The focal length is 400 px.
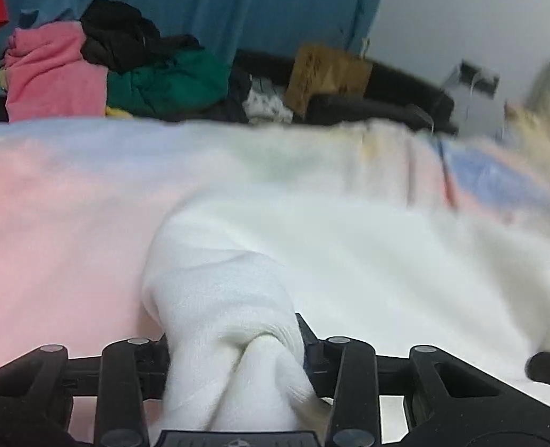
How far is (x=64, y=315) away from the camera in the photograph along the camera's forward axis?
7.92 inches

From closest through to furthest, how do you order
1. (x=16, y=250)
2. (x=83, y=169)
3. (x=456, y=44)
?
(x=16, y=250)
(x=83, y=169)
(x=456, y=44)

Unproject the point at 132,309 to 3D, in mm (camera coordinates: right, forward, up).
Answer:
(-86, 224, -52)

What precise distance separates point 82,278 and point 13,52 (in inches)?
41.92

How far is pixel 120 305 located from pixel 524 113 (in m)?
1.299

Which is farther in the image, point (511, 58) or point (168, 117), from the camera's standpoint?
point (511, 58)

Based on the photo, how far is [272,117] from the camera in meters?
1.230

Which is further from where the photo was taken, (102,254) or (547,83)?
(547,83)

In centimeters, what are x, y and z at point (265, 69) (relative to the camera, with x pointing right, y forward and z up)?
(-3.2, 157.4, 64.3)

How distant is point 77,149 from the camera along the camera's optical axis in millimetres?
351

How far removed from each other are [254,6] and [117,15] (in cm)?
58.3

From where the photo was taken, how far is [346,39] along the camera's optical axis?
1.756 m

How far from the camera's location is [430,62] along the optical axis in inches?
59.59

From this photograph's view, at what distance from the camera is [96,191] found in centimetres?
31.0

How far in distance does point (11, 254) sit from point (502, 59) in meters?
1.584

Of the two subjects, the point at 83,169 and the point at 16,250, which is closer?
the point at 16,250

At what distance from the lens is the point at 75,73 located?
95.2 cm

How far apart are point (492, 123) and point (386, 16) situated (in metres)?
0.777

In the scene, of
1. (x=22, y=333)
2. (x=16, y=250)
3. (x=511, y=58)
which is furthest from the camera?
(x=511, y=58)

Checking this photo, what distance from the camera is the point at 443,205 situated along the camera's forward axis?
51.1 cm

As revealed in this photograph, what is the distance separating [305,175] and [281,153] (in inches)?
1.92

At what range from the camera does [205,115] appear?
995 millimetres

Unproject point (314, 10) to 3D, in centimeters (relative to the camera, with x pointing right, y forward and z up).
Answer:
(19.3, 158.3, 94.9)
